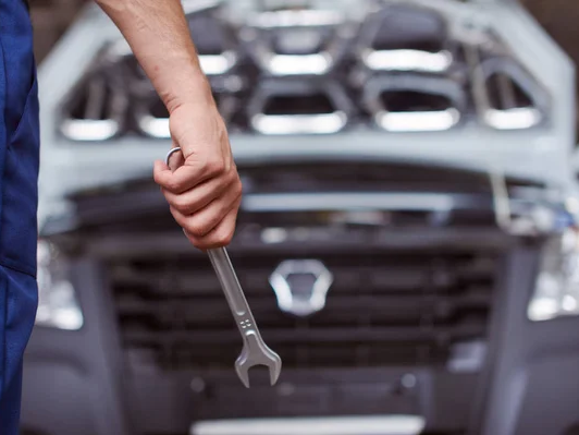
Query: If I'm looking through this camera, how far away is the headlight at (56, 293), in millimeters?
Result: 2745 mm
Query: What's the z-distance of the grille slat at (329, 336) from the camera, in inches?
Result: 107.3 in
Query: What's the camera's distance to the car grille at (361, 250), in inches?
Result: 108.2 in
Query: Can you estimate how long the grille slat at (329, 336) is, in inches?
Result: 34.3 in
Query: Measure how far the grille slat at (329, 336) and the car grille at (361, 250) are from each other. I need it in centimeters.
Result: 21.6 cm
